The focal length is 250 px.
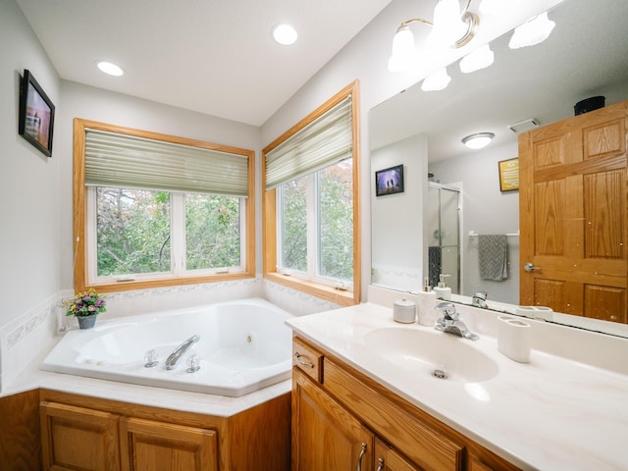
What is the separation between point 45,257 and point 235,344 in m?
1.54

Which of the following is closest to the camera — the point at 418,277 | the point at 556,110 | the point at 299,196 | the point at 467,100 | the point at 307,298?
the point at 556,110

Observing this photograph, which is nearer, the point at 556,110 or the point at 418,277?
the point at 556,110

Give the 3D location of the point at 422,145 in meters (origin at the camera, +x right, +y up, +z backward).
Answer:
(0.53, 0.44, -1.25)

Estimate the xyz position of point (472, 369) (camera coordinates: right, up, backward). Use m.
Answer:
(0.54, -0.46, -0.87)

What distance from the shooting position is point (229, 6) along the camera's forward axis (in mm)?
1322

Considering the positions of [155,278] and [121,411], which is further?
[155,278]

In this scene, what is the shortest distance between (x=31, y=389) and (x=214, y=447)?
99 cm

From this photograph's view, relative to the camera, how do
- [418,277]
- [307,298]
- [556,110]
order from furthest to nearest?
[307,298] → [418,277] → [556,110]

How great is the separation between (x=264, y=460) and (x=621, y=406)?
1261 mm

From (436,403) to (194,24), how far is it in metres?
2.02

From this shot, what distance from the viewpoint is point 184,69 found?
181 centimetres

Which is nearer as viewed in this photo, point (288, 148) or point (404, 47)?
point (404, 47)

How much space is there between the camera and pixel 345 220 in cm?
187

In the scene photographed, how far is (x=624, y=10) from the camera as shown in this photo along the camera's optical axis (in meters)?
0.71

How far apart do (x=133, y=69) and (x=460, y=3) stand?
2.03 meters

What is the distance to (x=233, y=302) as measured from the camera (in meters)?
2.51

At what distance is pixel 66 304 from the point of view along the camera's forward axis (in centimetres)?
184

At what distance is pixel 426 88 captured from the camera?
1.18 metres

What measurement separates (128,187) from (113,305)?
0.99 m

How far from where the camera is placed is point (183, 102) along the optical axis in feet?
7.40

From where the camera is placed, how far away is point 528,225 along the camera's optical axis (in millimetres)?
910

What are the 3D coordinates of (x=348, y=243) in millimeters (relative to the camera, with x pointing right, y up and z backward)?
(254, -61, -1849)
